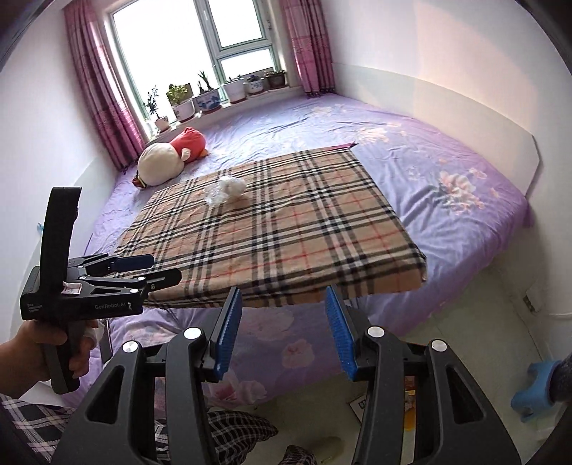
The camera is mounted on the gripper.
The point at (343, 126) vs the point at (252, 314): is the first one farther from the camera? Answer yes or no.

Yes.

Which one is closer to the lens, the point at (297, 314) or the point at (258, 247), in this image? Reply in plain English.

The point at (258, 247) is closer.

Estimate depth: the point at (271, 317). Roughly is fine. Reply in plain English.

0.49m, roughly.

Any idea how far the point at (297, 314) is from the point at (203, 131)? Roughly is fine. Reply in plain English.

1.74m

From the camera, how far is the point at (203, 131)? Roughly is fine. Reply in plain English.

Roughly 1.64m from the viewpoint.

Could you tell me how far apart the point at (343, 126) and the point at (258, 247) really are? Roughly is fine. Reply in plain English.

Roughly 1.21m.

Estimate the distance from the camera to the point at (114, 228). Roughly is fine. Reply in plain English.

About 0.92m.

